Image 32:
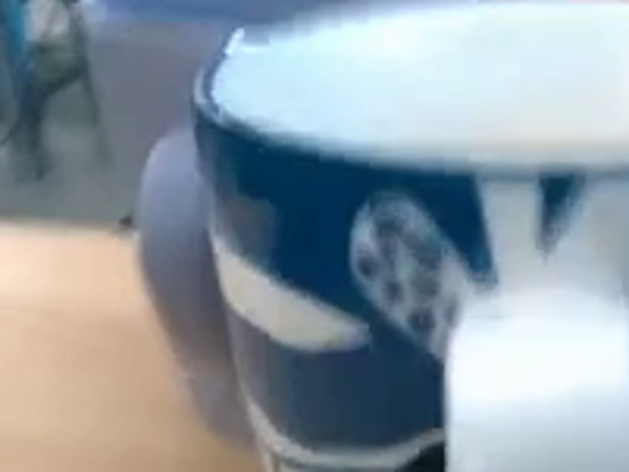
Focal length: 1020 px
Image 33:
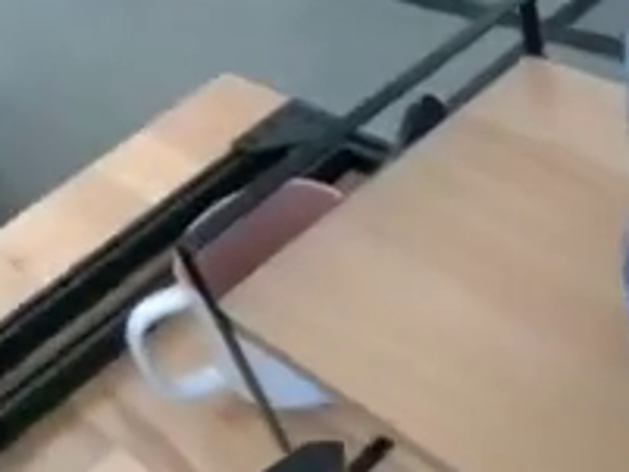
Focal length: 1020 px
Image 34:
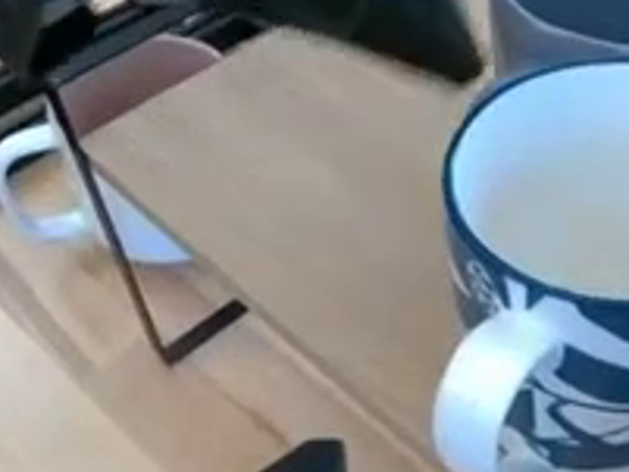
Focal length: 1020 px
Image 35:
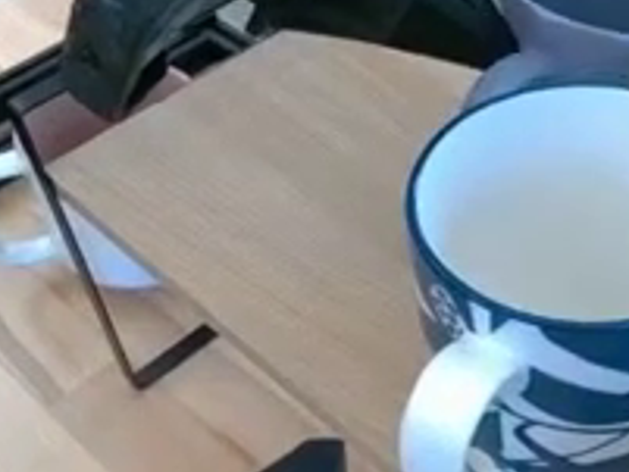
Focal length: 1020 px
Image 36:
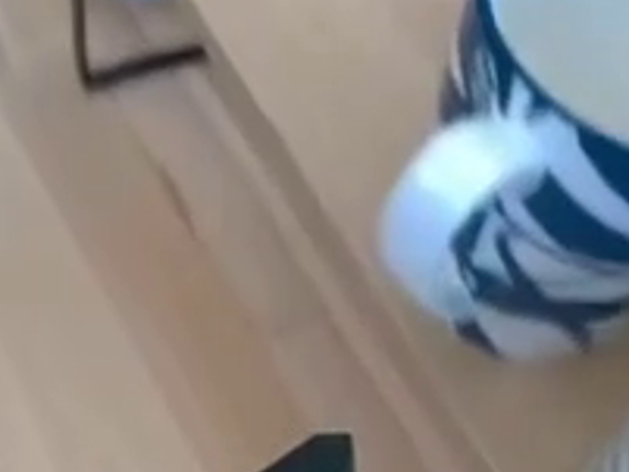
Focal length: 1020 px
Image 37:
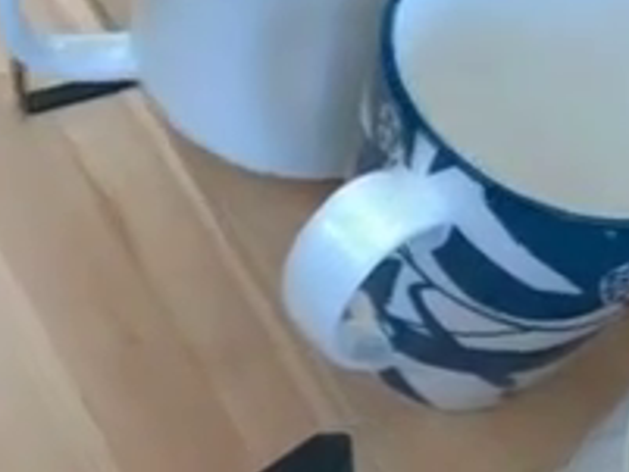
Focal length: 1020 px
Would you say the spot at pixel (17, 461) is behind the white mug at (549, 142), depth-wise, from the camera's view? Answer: yes
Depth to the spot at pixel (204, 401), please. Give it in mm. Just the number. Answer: 431
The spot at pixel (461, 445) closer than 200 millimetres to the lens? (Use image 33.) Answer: no
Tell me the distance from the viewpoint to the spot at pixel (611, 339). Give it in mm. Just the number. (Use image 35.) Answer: 205
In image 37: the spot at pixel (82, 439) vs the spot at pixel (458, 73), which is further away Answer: spot at pixel (82, 439)
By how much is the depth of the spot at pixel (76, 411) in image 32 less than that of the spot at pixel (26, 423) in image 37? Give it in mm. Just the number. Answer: 157
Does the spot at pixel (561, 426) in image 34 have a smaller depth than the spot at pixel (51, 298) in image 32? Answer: yes
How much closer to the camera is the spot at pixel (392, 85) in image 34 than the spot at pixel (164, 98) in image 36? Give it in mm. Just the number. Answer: 87
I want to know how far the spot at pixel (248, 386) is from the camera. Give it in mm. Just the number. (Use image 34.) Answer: 515
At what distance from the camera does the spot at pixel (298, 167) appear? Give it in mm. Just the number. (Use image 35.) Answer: 409
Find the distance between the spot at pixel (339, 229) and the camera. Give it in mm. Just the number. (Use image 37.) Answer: 194
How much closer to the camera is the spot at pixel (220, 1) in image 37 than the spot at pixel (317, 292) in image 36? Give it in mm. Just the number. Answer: 191
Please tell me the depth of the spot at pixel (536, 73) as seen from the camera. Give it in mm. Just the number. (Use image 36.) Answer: 201
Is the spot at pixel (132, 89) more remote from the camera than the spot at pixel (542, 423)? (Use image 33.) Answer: yes
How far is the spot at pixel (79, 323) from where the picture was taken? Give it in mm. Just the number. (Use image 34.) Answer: 560
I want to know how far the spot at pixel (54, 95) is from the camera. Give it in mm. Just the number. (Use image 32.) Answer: 3750
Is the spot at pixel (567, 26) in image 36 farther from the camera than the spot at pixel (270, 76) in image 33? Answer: no
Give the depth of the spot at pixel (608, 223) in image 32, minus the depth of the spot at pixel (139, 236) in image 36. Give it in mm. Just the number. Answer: -371
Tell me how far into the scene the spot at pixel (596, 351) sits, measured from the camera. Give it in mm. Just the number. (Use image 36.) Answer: 288
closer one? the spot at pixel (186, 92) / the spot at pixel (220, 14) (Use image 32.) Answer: spot at pixel (186, 92)
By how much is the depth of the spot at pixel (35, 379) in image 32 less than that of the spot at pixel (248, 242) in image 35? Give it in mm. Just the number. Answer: 112
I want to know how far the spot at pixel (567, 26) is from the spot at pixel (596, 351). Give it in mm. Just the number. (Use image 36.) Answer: 112
